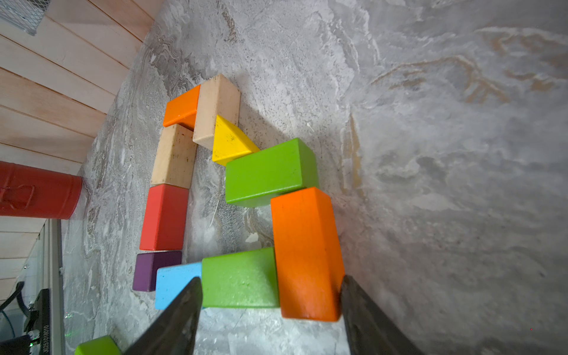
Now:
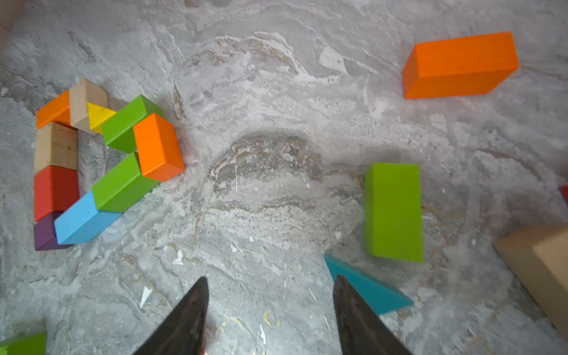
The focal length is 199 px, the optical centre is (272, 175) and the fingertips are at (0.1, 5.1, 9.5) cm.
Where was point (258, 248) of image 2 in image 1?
out of view
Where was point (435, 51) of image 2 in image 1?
out of view
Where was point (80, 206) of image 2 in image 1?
[182, 271]
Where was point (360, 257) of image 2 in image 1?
out of view
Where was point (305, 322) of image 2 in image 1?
out of view
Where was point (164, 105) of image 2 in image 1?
[323, 151]
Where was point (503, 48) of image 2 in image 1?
out of view
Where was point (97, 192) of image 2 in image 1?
[205, 273]
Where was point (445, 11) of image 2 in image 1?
out of view
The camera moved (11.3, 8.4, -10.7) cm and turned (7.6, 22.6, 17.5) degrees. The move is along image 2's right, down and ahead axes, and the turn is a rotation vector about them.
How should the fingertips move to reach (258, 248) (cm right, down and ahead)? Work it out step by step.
Match in image 1: out of view, so can't triangulate
Estimated depth: about 18.1 cm
Right of the camera: about -1.3 cm
Down from the camera: about 6.2 cm
From the fingertips = (right, down, depth) - fingertips = (-1.3, 6.2, 18.1) - (0.1, 5.1, 9.5) = (-1.4, 1.1, 8.6) cm
Between the fingers? no
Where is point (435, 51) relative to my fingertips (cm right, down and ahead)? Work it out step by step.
Match in image 1: out of view, so can't triangulate
Estimated depth: about 15.0 cm
Right of the camera: about 12.3 cm
Down from the camera: about -8.8 cm
From the fingertips = (right, down, depth) - fingertips = (12.3, -8.8, 15.0) - (0.1, 5.1, 9.5) = (12.2, -13.9, 5.5) cm
Between the fingers? no
